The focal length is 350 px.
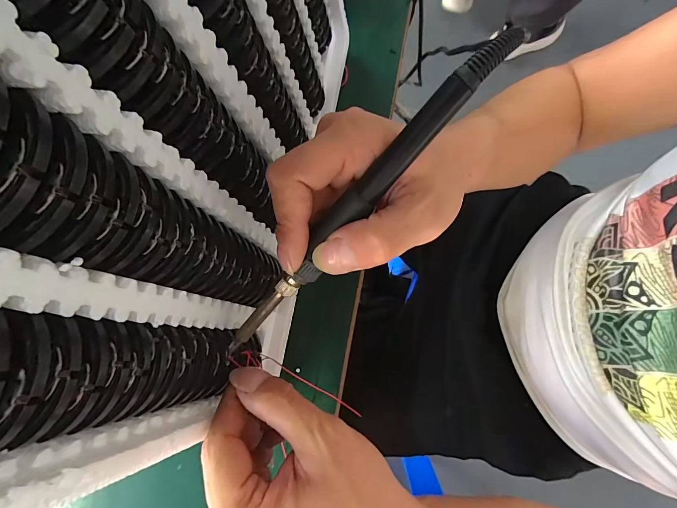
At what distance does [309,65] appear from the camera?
0.27 m

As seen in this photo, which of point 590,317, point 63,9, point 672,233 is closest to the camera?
point 63,9

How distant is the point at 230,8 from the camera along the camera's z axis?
16.2 cm

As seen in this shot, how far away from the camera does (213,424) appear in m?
0.17

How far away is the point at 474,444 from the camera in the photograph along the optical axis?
41.2cm

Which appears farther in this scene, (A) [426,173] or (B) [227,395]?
(B) [227,395]

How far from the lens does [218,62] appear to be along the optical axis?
6.38 inches

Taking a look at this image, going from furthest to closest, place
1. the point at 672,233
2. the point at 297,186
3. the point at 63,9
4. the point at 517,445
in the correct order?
the point at 517,445 > the point at 672,233 > the point at 297,186 > the point at 63,9

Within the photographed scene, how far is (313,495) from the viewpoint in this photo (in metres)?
0.15

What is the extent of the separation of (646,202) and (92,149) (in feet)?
1.04

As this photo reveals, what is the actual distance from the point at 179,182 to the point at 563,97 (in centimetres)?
31.1

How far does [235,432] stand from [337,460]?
0.05m

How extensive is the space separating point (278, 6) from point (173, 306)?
7.39 inches

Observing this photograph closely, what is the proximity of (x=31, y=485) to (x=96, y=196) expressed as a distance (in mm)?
82

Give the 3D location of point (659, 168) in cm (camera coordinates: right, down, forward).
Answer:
(22.3, -5.9, 24.3)

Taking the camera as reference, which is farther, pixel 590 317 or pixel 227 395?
pixel 590 317

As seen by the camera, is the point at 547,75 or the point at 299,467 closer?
the point at 299,467

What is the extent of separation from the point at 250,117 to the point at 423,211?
11.0 centimetres

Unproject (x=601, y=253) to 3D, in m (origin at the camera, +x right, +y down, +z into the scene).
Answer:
(0.208, -0.001, 0.277)

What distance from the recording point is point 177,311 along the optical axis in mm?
158

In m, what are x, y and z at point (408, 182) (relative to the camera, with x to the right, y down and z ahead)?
(0.034, -0.035, 0.169)

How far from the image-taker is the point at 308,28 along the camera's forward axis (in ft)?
0.89

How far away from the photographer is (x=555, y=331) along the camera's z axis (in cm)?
30.6
